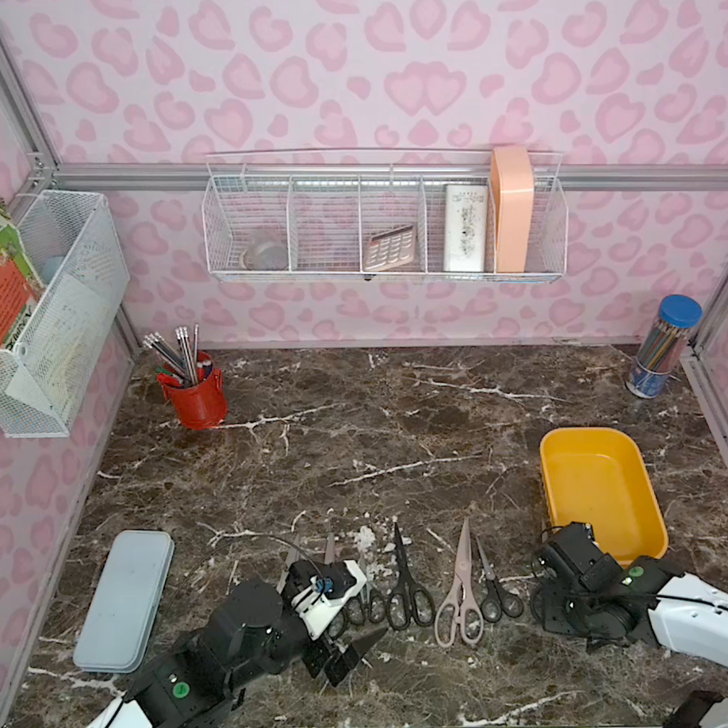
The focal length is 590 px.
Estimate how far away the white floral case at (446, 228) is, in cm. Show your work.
Edge pixels: (445, 272), (446, 184)
True span ≈ 13.7 cm
Span in the image = √((446 − 445)² + (272 − 184)²) = 88 px
Distance = focal length × true span ÷ span in the image = 590 × 13.7 ÷ 88 = 91.9 cm
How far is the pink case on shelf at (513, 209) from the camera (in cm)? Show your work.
Edge pixels: (513, 145), (513, 273)
True span ≈ 18.7 cm
Span in the image = 273 − 145 = 128 px
Distance = focal length × true span ÷ span in the image = 590 × 18.7 ÷ 128 = 86.2 cm
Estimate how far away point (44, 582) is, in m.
0.968
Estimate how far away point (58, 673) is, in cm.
83.6
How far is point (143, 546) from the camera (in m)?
0.939
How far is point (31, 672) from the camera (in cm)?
83.7
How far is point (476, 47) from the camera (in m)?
0.851
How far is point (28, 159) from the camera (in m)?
0.923
